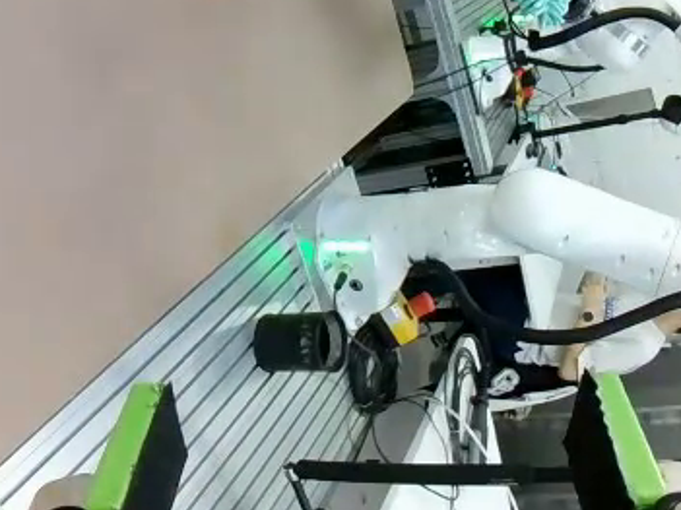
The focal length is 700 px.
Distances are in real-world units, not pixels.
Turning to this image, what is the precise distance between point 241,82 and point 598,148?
3.213m

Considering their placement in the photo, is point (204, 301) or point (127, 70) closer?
point (127, 70)

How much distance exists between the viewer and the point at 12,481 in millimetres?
572

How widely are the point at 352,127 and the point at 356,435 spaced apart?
536mm

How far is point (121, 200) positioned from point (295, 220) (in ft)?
1.712

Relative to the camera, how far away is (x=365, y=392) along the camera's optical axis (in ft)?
3.879

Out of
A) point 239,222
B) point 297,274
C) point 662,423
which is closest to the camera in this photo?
point 239,222

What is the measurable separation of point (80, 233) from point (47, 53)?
13.7 cm

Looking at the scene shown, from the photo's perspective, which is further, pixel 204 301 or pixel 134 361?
pixel 204 301

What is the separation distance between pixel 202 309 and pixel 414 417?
0.509 m

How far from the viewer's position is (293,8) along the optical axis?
80.6 cm

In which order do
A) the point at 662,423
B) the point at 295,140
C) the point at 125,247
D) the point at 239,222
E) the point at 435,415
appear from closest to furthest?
the point at 125,247 → the point at 239,222 → the point at 295,140 → the point at 435,415 → the point at 662,423

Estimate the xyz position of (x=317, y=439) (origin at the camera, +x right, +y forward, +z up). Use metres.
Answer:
(-0.034, 1.055, -0.283)

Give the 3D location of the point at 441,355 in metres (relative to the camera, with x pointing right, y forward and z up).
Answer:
(0.188, 1.295, -0.189)

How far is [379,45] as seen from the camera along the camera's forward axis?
1028 millimetres

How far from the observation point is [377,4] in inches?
40.98

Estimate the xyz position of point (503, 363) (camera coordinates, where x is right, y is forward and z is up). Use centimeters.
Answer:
(63.2, 266.6, -42.6)

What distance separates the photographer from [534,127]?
98.67 inches

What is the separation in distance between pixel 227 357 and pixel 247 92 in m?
0.352

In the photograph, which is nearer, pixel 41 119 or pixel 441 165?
pixel 41 119

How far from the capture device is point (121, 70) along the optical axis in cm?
54.2

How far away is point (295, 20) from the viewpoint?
810 mm

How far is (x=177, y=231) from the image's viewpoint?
596 mm
